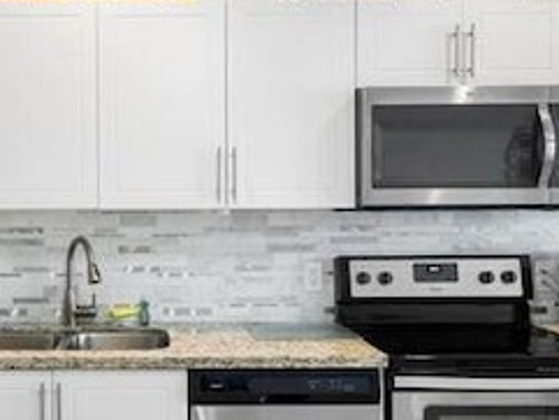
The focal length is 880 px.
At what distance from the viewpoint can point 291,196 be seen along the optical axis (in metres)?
3.19

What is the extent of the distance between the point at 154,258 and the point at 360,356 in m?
0.98

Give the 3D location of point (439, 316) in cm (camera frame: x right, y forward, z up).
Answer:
(59, 354, -41)

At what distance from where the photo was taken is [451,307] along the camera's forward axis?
11.6ft

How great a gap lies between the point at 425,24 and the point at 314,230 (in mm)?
861

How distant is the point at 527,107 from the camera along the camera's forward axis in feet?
10.7

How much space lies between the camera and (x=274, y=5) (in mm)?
3177

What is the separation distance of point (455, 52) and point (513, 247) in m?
0.84

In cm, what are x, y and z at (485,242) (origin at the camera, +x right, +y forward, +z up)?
(78, 364, -13)

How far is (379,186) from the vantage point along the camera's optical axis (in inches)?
125

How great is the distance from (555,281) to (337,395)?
4.19 feet

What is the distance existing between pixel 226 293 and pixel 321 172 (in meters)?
0.63

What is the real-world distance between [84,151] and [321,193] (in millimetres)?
850

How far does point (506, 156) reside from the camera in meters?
3.27

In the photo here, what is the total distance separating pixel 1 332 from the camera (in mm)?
3160

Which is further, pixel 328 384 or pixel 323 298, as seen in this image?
pixel 323 298

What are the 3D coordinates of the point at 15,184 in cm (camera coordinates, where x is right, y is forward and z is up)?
(-93, 300, 9)

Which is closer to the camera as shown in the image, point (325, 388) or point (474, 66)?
point (325, 388)

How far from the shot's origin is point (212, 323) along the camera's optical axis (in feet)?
11.3

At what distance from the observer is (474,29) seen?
3.30 meters
